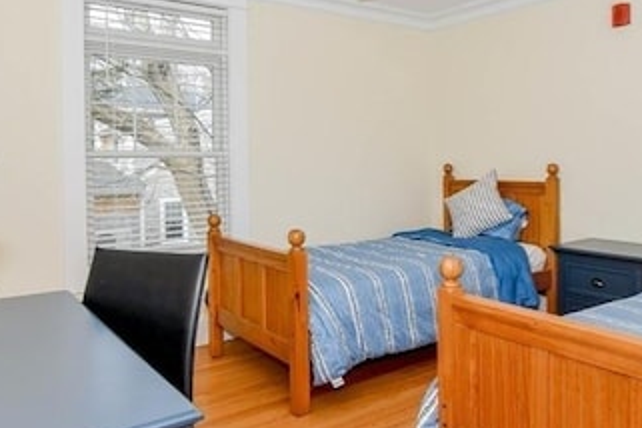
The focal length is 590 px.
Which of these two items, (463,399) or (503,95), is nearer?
(463,399)

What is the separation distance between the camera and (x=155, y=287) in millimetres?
1885

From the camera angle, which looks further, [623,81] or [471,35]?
[471,35]

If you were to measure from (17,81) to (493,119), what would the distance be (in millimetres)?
3052

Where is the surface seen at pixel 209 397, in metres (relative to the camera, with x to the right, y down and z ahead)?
(-0.54, 0.91, 3.18)

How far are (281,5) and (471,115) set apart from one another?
5.44 ft

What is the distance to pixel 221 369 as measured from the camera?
11.7ft

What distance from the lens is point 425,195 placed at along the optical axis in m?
4.86

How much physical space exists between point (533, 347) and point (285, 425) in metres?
1.48

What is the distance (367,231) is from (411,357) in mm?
1241

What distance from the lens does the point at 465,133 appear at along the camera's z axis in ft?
14.9

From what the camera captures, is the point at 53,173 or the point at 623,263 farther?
the point at 53,173

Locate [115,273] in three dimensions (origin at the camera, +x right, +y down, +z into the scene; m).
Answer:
(-0.65, 0.18, 2.05)

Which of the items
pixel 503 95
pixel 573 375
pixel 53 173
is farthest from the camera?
pixel 503 95

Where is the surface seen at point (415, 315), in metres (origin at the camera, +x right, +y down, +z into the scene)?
(0.52, 0.53, 3.15)

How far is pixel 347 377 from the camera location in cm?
331

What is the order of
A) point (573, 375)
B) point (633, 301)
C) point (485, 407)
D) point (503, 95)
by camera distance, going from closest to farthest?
point (573, 375)
point (485, 407)
point (633, 301)
point (503, 95)

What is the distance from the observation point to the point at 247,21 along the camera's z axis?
3.97m

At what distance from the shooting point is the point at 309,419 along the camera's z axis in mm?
2863

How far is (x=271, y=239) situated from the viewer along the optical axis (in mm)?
4211

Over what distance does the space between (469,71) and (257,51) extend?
5.42 feet

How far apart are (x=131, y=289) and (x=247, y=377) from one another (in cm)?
161

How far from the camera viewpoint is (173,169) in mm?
3908
